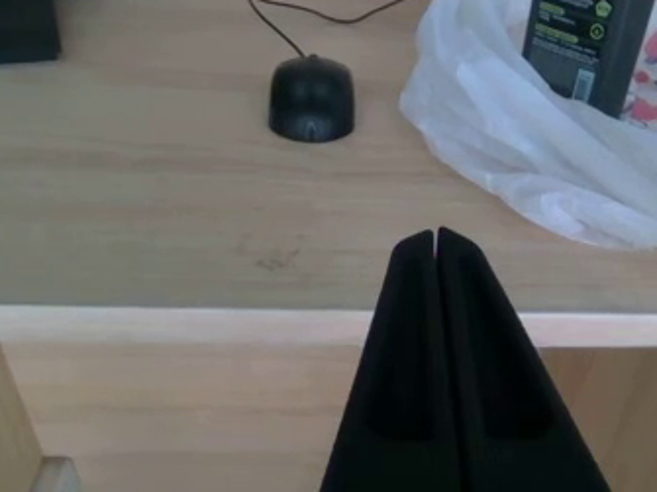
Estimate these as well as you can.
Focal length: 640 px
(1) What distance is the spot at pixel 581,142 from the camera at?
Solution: 27.0 centimeters.
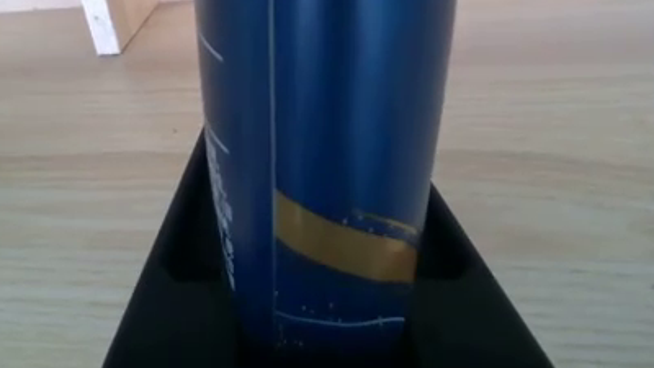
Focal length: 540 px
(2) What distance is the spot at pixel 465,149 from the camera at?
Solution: 23.2 centimeters.
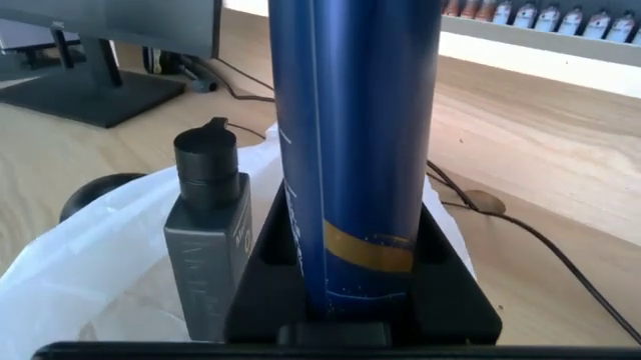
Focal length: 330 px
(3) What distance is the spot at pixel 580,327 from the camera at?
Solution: 23.5 centimeters.
